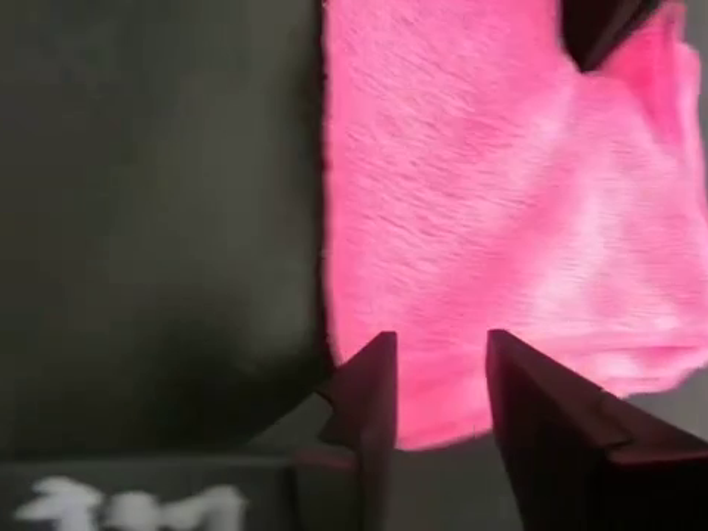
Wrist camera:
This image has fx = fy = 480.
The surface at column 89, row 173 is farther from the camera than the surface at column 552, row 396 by sixty-three millimetres.
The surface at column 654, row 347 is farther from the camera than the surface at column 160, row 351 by twenty millimetres.
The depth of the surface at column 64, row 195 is one hundred twenty-nine millimetres.
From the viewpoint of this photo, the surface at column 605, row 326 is one hundred forty-nine millimetres away.
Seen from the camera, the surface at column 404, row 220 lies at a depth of one hundred forty-two millimetres.
